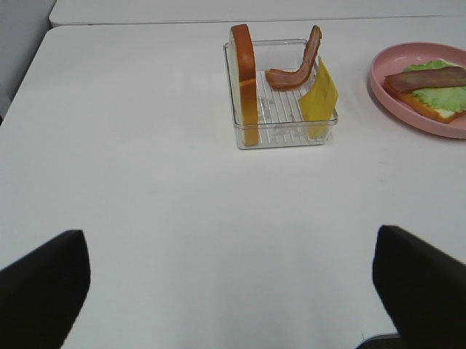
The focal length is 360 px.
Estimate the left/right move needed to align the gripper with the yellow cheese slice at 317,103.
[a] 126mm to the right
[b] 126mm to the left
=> [a]
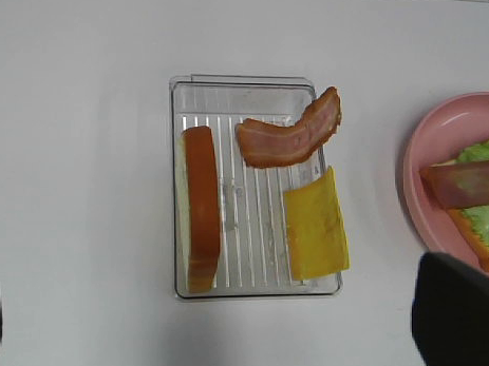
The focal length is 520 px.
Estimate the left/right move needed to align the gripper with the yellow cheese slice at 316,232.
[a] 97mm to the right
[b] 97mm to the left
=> [a]
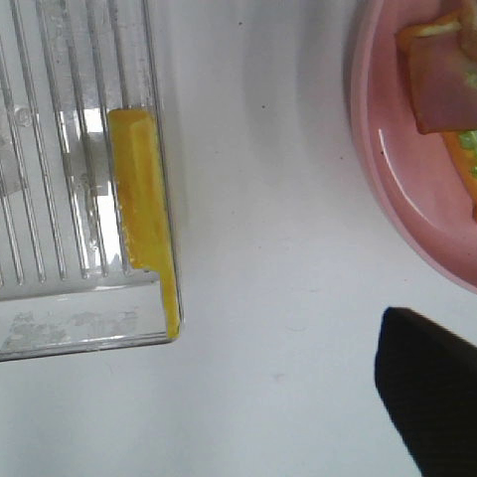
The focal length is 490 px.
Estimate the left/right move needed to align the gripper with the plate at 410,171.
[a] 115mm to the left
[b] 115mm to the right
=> [b]
